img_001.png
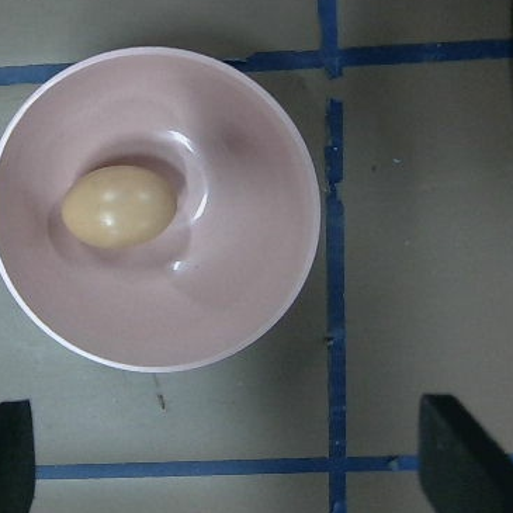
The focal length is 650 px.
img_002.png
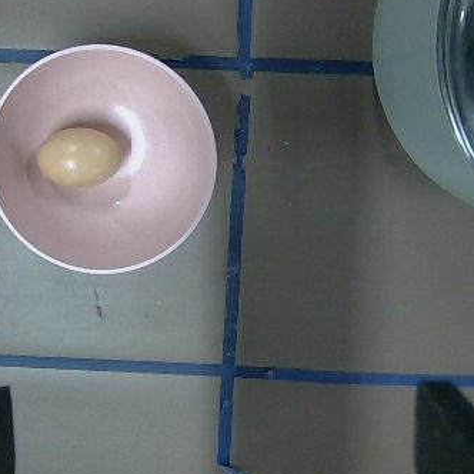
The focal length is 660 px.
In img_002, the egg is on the left.
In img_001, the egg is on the left.
